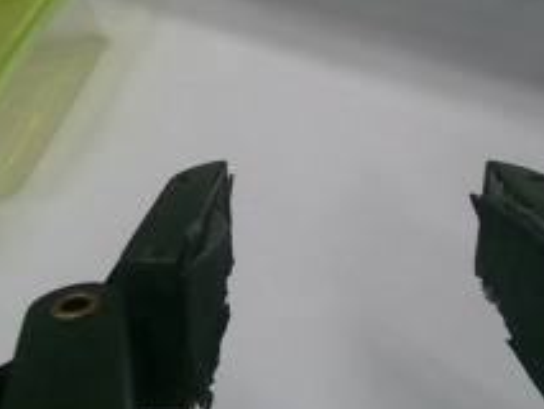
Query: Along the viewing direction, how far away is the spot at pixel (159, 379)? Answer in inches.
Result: Depth: 3.0 in.
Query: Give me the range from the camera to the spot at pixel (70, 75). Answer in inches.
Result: The depth is 12.9 in.
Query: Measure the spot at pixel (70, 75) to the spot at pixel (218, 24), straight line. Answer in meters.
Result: 0.093 m or so.
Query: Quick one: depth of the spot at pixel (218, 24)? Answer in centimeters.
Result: About 30.5 cm from the camera.
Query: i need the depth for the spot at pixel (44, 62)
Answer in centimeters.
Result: The depth is 31.6 cm.
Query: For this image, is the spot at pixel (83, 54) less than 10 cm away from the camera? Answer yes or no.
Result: No.
